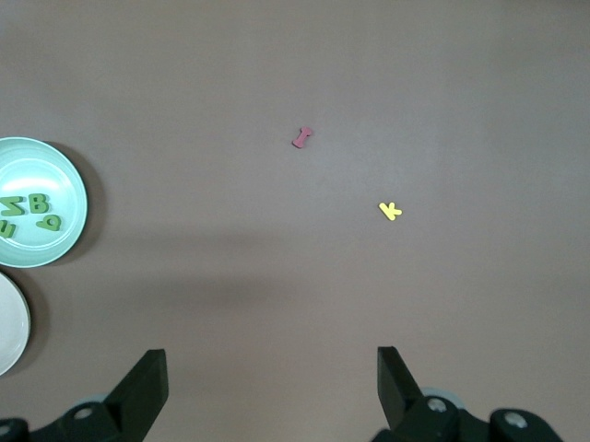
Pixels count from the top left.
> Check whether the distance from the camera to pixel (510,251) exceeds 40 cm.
Yep.
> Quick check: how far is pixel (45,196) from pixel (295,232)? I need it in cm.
About 39.7 cm.
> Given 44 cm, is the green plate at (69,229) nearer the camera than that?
Nope.
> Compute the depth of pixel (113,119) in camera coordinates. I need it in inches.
About 21.8 in.
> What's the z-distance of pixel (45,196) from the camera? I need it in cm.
About 55.5 cm.
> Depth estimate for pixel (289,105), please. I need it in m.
About 0.557 m.
